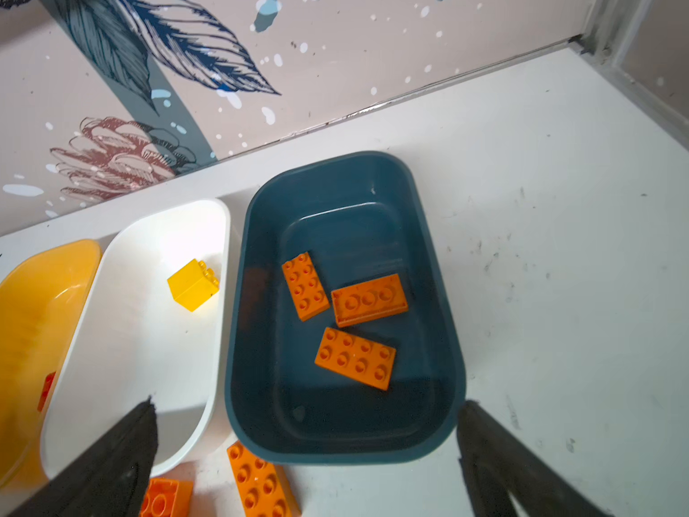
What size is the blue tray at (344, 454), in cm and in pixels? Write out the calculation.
Real size: about 24.3 cm
Opposite edges: (345, 154), (345, 464)
Apparent size = 464 - 154 = 310 px
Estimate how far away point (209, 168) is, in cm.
48.8
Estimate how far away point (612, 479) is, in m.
0.185
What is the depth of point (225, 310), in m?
0.256
